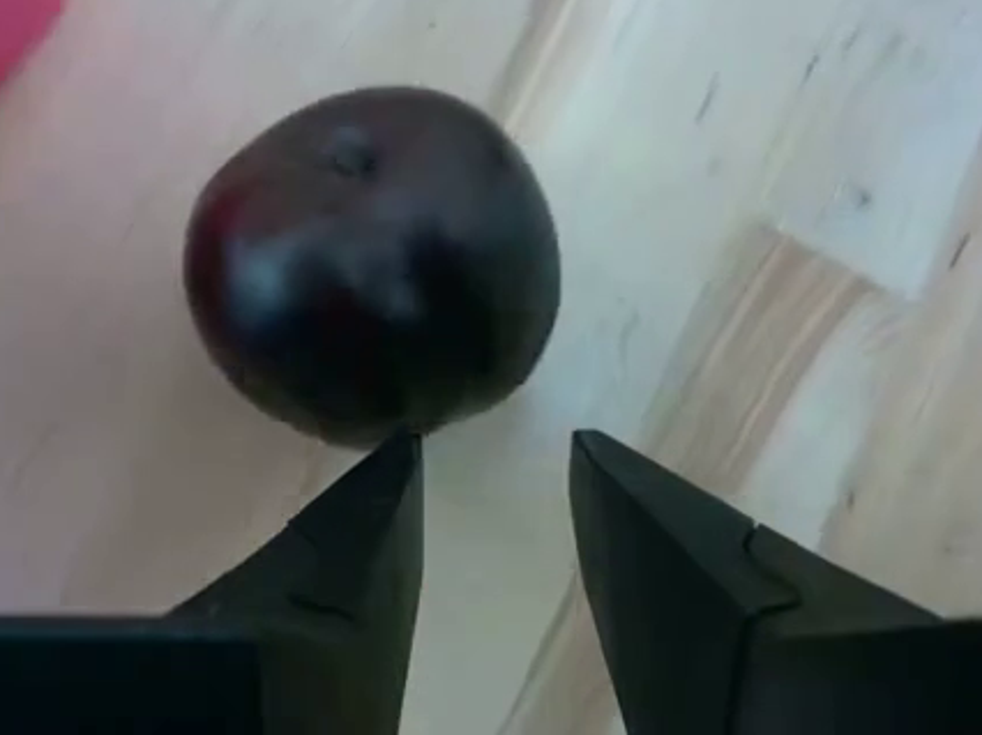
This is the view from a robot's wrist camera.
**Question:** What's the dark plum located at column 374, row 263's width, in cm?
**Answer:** Approx. 5.5 cm

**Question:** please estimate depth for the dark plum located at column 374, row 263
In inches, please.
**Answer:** Approx. 3.8 in

